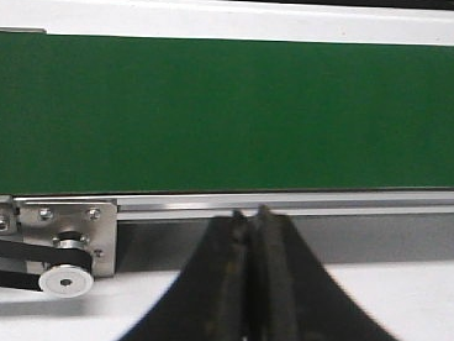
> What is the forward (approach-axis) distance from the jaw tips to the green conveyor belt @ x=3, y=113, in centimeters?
24.9 centimeters
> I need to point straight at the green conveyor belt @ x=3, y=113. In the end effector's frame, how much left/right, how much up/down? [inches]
left: 5.7 inches / down: 2.1 inches
